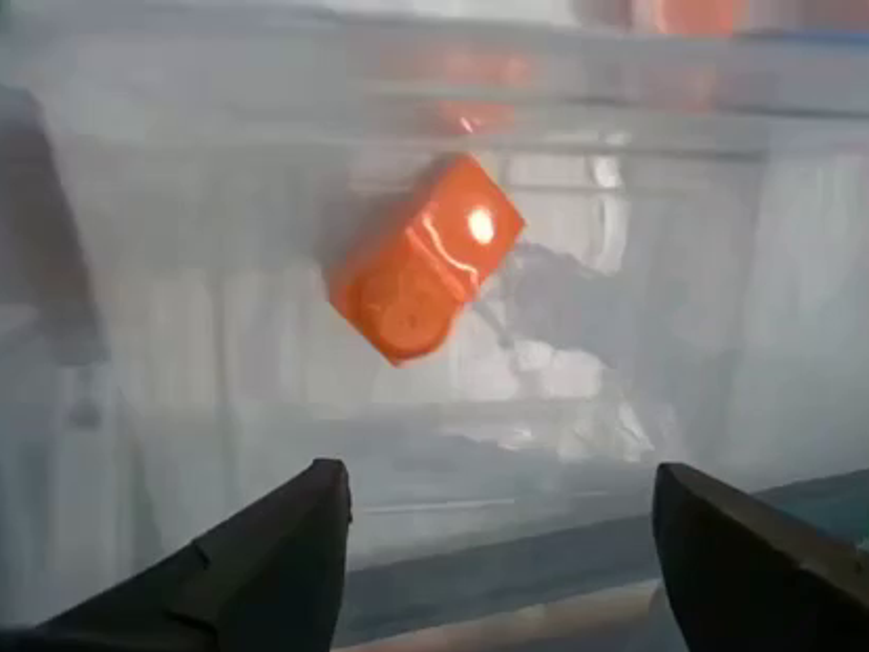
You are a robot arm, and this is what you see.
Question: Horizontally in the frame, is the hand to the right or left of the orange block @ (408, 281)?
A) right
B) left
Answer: A

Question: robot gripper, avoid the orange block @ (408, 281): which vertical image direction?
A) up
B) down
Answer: B

